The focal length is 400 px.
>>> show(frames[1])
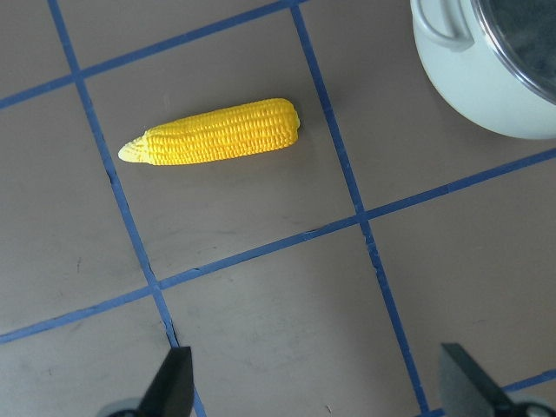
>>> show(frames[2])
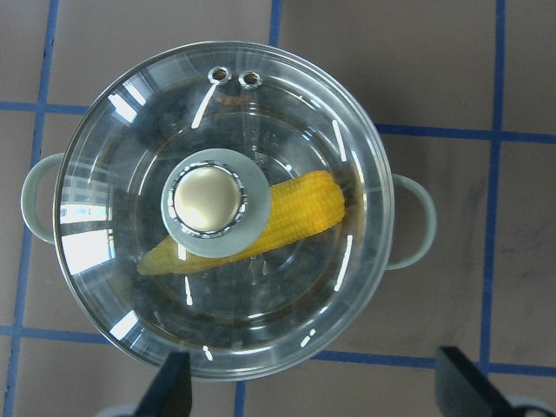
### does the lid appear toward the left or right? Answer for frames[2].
left

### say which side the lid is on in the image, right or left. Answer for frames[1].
right

